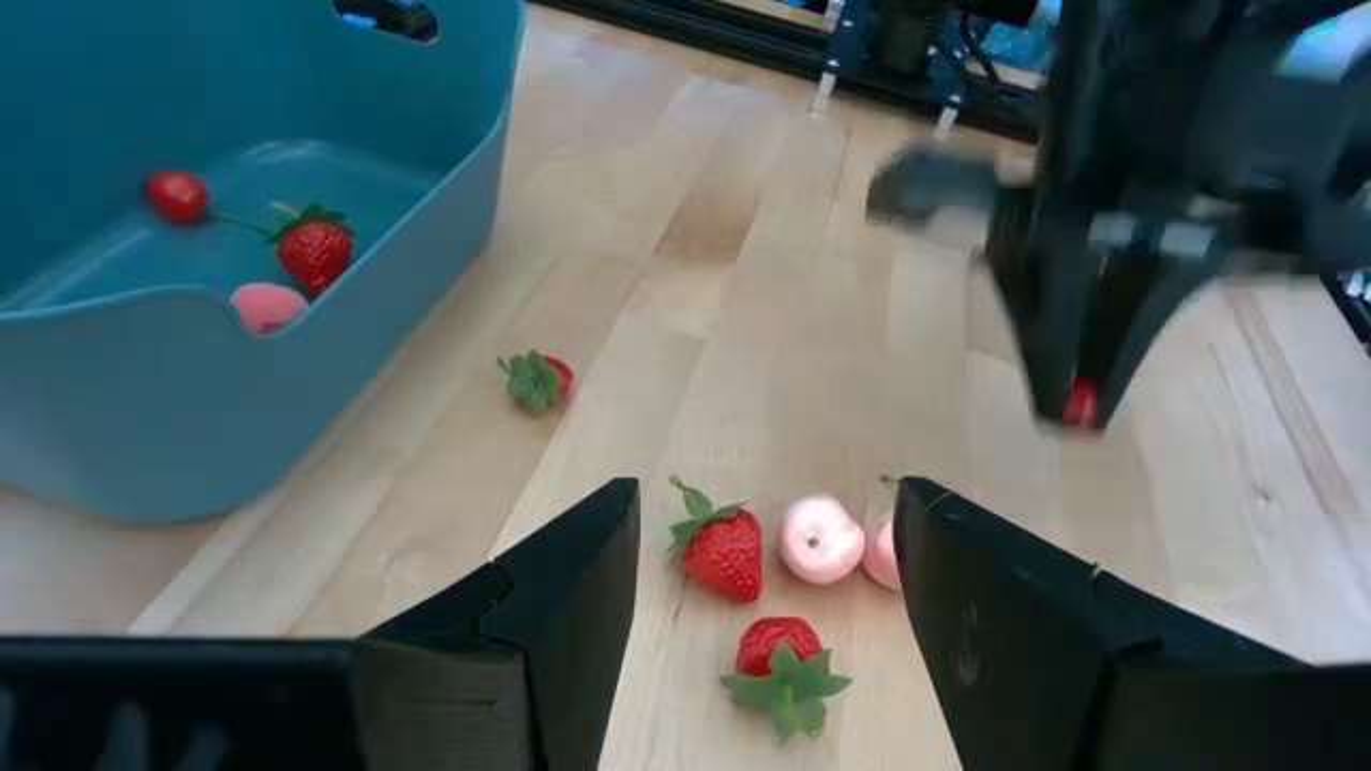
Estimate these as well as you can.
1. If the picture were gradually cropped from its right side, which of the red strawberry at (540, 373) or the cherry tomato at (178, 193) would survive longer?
the cherry tomato
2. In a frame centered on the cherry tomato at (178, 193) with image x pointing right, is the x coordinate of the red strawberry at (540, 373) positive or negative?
positive
